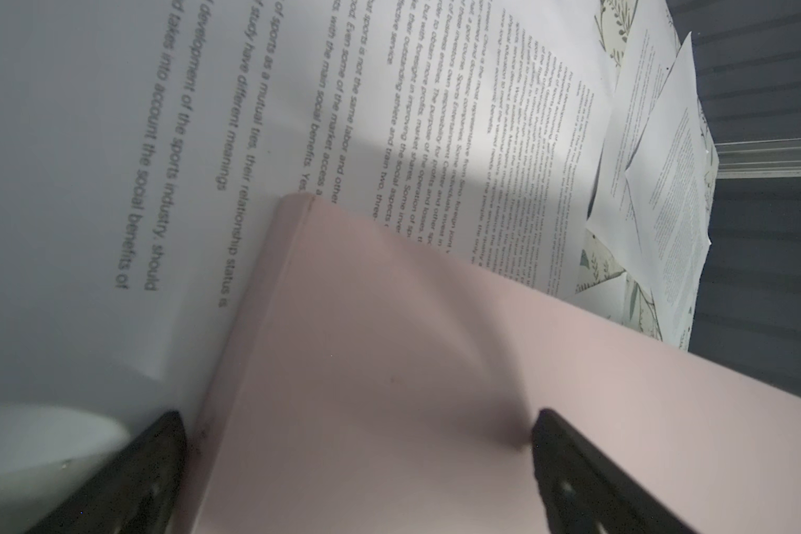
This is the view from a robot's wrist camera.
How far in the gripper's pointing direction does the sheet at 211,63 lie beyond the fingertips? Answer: Looks like 4.2 cm.
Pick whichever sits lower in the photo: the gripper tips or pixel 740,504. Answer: In the photo, pixel 740,504 appears lower than the gripper tips.
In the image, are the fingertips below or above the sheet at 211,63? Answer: In the image, the fingertips are below the sheet at 211,63.
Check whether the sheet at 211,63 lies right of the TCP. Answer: no
